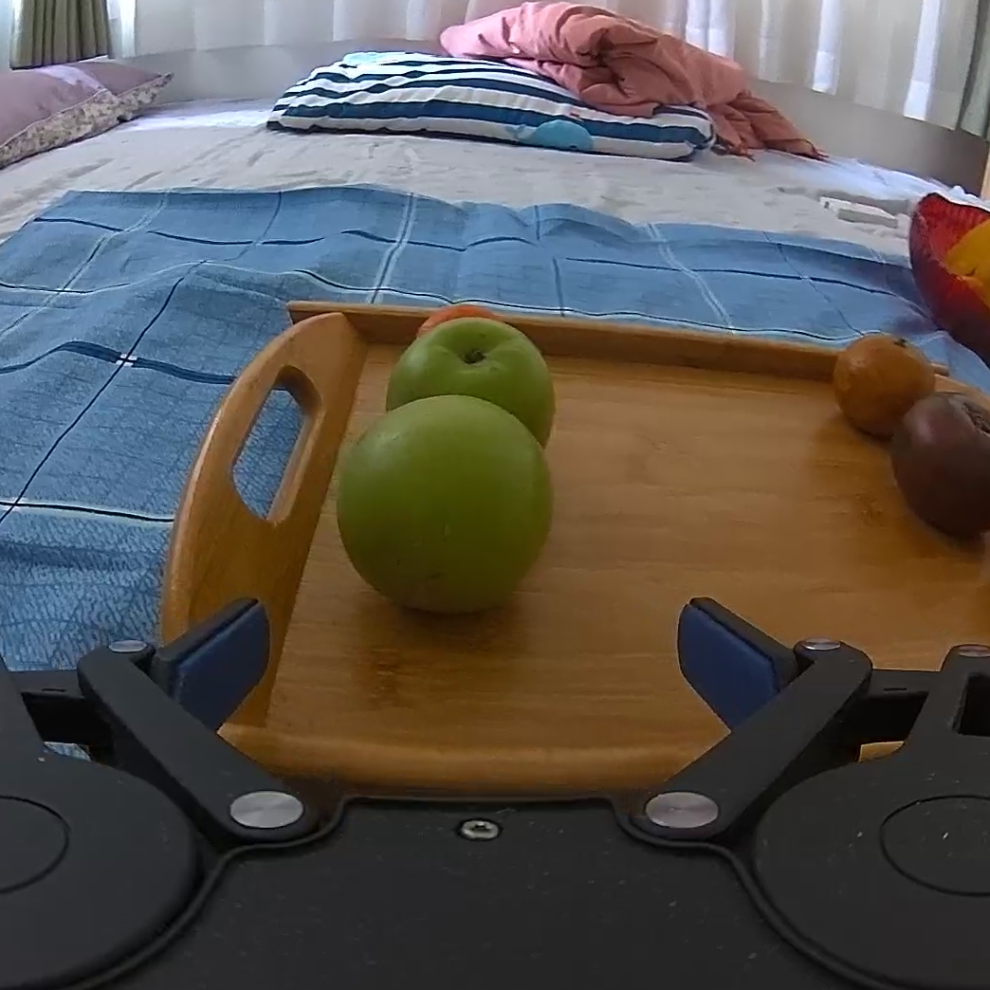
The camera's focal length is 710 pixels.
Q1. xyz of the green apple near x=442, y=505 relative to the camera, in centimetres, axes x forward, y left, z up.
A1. (17.4, 0.9, -1.8)

